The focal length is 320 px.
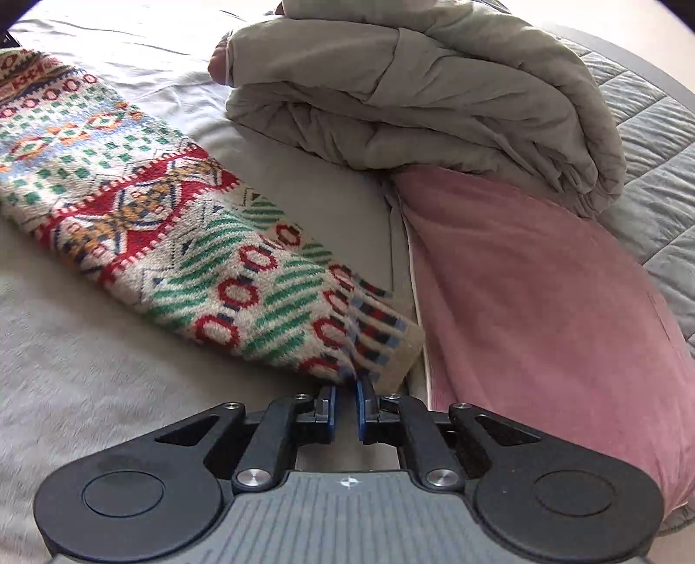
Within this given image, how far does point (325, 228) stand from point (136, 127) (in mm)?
152

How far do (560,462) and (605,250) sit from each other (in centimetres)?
29.7

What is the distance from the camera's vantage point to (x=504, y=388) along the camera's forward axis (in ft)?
0.49

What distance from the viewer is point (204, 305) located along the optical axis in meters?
0.11

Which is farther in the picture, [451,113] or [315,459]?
[451,113]

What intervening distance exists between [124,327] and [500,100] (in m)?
0.34

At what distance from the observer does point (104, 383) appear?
9.0 cm

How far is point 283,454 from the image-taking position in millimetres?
66

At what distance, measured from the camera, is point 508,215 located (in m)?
0.24

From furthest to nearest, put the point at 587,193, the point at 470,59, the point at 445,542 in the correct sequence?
1. the point at 587,193
2. the point at 470,59
3. the point at 445,542

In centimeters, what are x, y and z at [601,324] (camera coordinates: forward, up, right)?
(17.0, -1.3, 17.0)

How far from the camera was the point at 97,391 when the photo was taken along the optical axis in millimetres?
87

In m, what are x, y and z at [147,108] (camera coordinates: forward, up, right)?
(0.188, 0.162, -0.167)

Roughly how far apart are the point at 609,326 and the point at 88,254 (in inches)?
11.72

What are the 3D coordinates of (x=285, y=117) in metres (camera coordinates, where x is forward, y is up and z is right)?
(0.277, 0.188, -0.066)

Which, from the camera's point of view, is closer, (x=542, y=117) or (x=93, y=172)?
(x=93, y=172)

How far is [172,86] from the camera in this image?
22.1cm

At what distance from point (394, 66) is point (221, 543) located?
12.15 inches

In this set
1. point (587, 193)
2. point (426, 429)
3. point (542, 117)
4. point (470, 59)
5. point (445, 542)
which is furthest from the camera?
point (587, 193)

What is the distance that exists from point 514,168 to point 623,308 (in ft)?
0.64

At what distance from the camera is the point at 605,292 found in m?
0.19

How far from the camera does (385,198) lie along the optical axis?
32.1cm
